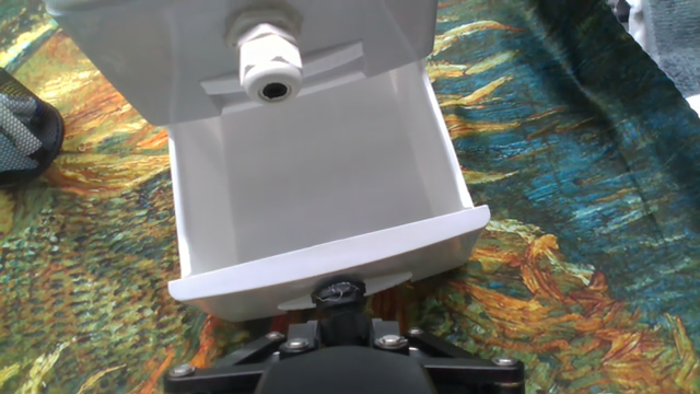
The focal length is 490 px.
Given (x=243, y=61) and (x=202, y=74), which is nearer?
(x=243, y=61)

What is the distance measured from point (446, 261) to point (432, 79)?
17.8 cm

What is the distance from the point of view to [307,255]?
194mm

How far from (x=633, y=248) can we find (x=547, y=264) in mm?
58

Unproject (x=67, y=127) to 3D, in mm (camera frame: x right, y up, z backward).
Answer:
(-184, 41, -413)

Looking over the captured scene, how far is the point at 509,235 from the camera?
332 millimetres

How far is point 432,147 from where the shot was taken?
0.306 m

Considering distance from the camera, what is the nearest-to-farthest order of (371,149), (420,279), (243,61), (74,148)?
1. (243,61)
2. (420,279)
3. (371,149)
4. (74,148)

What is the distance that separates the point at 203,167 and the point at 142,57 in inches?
3.86

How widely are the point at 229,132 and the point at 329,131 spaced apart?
0.247 ft

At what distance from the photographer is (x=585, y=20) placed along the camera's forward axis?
346 millimetres

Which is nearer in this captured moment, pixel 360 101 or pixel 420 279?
pixel 420 279

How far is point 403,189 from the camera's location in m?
0.347

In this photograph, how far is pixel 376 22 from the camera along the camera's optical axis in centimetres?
25.2

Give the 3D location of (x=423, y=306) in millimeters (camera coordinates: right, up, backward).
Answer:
(81, -84, -322)

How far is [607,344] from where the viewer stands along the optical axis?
0.291m

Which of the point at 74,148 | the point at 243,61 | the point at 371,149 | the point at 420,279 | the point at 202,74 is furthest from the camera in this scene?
the point at 74,148

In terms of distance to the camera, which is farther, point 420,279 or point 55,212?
point 55,212

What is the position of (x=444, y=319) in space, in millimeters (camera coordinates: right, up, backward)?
(94, -91, -316)

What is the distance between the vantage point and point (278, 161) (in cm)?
36.6

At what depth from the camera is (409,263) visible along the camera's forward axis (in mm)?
225

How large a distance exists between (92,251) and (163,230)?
0.050m

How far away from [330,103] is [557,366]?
0.779 feet
